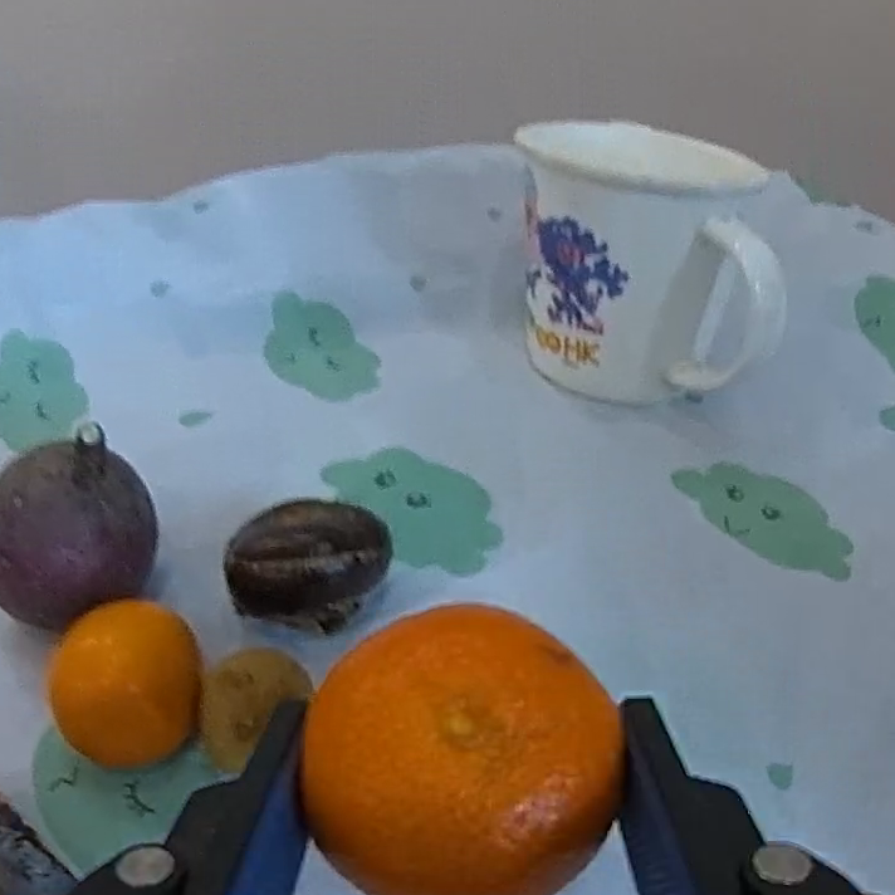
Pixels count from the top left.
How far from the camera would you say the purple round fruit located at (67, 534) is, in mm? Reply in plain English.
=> The distance from the camera to the purple round fruit located at (67, 534) is 166 millimetres.
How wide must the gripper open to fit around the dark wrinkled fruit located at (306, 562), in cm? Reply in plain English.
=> Measured across, the dark wrinkled fruit located at (306, 562) comes to 4 centimetres.
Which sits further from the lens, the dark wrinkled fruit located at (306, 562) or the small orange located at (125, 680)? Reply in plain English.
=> Of the small orange located at (125, 680) and the dark wrinkled fruit located at (306, 562), the one sitting further away is the dark wrinkled fruit.
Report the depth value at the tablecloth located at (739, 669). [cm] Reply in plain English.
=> The tablecloth located at (739, 669) is at a depth of 19 centimetres.
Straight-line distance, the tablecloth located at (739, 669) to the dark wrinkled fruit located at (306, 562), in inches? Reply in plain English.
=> The tablecloth located at (739, 669) and the dark wrinkled fruit located at (306, 562) are 4 inches apart.
